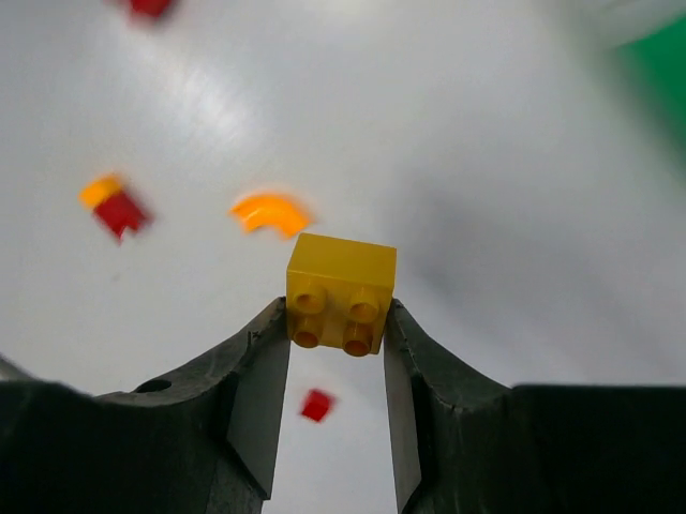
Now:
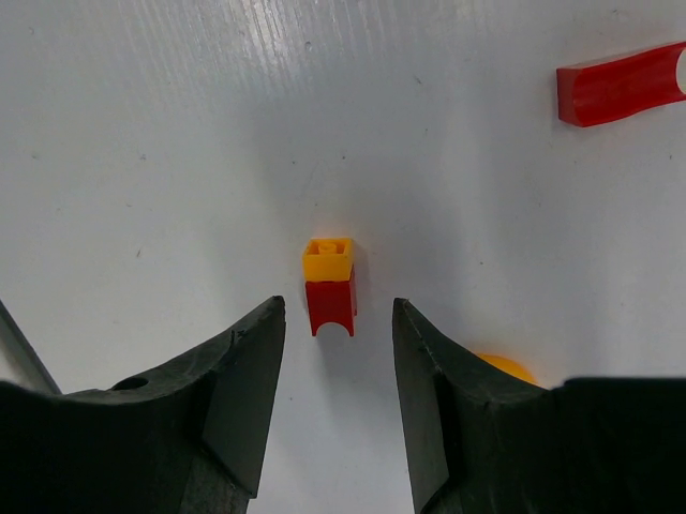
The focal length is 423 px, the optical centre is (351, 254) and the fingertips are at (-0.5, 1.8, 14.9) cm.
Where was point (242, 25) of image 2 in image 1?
out of view
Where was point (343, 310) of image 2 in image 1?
[129, 212]
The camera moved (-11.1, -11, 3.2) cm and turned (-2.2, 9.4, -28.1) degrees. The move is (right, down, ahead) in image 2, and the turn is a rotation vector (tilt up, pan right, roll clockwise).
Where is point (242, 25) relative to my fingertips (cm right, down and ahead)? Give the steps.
In image 1: out of view, so can't triangulate
Depth by eye ≈ 13.1 cm
Right of the camera = (x - centre x) · depth / focal length = (242 - 351) · 13.1 / 423 = -3.4 cm
Down from the camera = (y - centre y) · depth / focal length = (25 - 254) · 13.1 / 423 = -7.1 cm
From the fingertips = (right, down, depth) - fingertips = (-3.4, -7.1, 13.1) - (-0.5, 1.8, 14.9) = (-2.9, -8.9, -1.8) cm
Would closing now pinch that exact spot? no
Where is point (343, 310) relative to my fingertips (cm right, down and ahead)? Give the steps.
In image 1: (129, 212)
Lens distortion: small
Without the rotation = (129, 212) rotated by (2.2, -9.4, 28.1) degrees = (89, 62)
Disparity in x = 89 - 343 = -254 px
Pixels from centre = 89 - 351 = -262 px
Depth = (focal length · move right - pixels from centre · move ahead) / disparity = (423 · (-11.1) - (-262) · 3.2) / (-254) = (-4695.3 - (-838.4)) / (-254) = -3856.9 / (-254) = 15.2 cm
Right of the camera = (x - centre x) · depth / focal length = (343 - 351) · 15.2 / 423 = -0.3 cm
Down from the camera = (y - centre y) · depth / focal length = (310 - 254) · 15.2 / 423 = 2.0 cm
From the fingertips = (right, down, depth) - fingertips = (-0.3, 2.0, 15.2) - (-0.5, 1.8, 14.9) = (0.2, 0.2, 0.3) cm
Would closing now pinch that exact spot? yes
